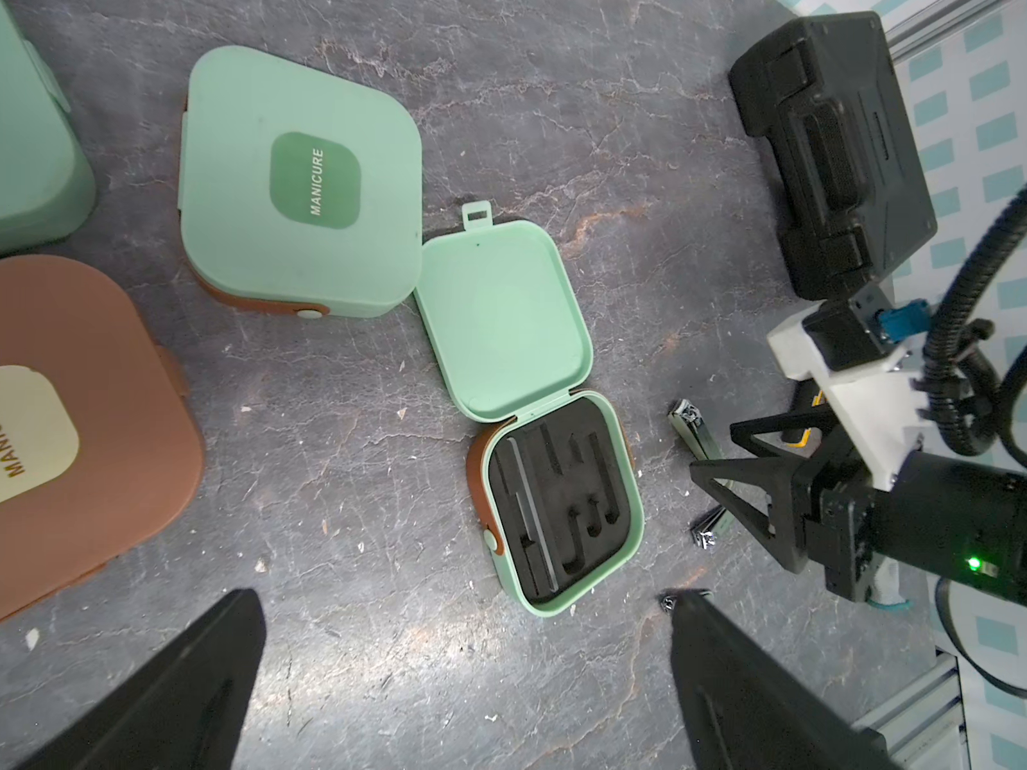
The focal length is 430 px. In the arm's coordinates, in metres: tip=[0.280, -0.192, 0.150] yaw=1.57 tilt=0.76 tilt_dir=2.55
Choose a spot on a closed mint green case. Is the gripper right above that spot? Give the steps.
Closed mint green case: at (301, 180)
Spot straight below the gripper: (334, 518)
Error right in the image ≈ -0.027 m
Error up in the image ≈ 0.148 m
Image right, in the arm's axes = (cos(yaw), sin(yaw)) = (cos(1.57), sin(1.57)) = (0.001, 1.000)
Image up, in the arm's axes = (-sin(yaw), cos(yaw)) = (-1.000, 0.001)
Move = error right × image right + error up × image up = -0.027 × (0.001, 1.000) + 0.148 × (-1.000, 0.001) = (-0.148, -0.027) m
New position = tip + move = (0.280, -0.192) + (-0.148, -0.027) = (0.132, -0.219) m
Length of the move = √((-0.148)² + (-0.027)²) = 0.150 m
Lined up (within 0.02 m)? 0.150 ≥ 0.02, so no
